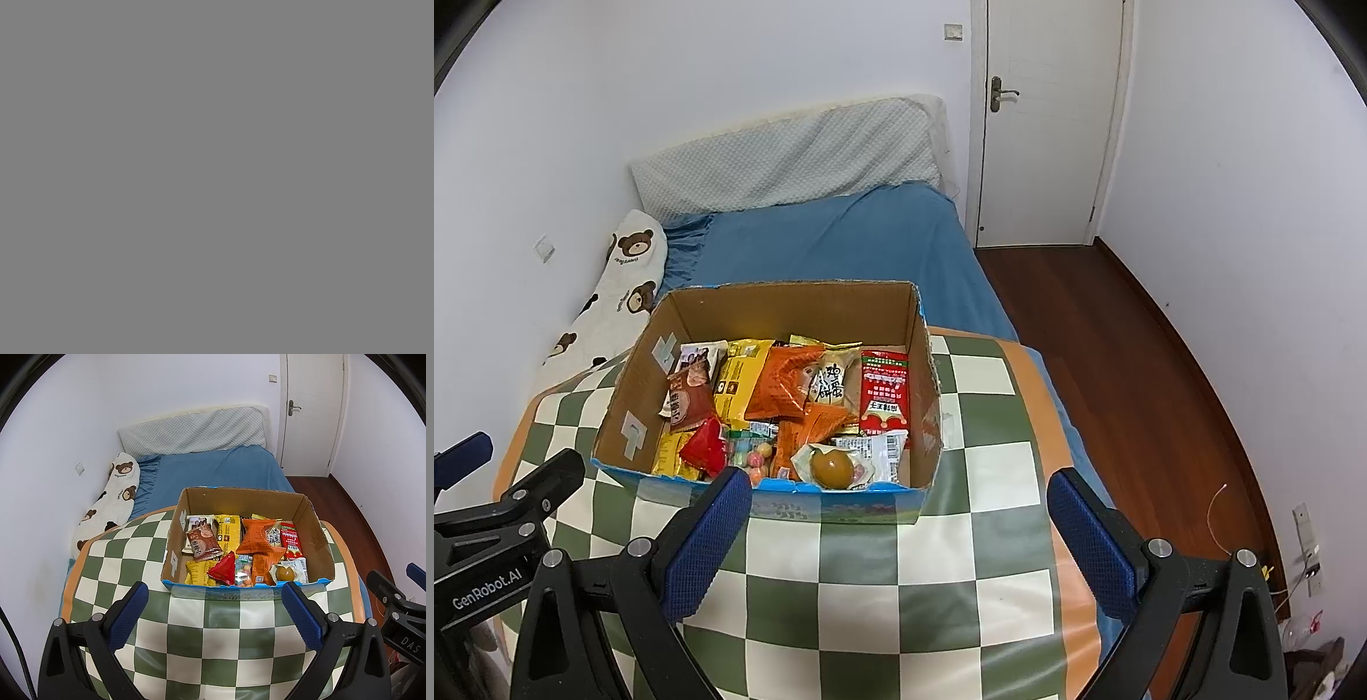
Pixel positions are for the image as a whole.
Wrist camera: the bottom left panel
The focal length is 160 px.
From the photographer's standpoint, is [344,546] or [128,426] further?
[128,426]

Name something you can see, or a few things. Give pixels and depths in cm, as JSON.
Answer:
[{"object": "checked cloth", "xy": [186, 647], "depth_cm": 28.7}]

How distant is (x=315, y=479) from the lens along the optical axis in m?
1.80

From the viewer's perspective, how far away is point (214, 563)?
0.34 m

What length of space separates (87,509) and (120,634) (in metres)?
1.29

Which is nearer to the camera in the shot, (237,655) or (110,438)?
(237,655)

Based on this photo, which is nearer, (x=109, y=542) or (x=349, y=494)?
(x=109, y=542)

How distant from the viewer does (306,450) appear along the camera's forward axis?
5.127 ft

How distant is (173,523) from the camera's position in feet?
1.11

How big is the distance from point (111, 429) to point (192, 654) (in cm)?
182.2

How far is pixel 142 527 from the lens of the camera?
475 mm

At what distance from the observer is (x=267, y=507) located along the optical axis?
430 millimetres

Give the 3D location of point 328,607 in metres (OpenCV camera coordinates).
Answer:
(0.286, 0.184, 0.307)

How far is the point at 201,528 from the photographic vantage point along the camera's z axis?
0.40 meters

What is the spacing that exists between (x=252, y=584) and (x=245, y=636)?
121 millimetres

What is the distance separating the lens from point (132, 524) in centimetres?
53.4

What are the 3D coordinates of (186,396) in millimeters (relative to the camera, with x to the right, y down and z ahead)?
(-260, -1282, 1109)

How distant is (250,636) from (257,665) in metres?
0.07
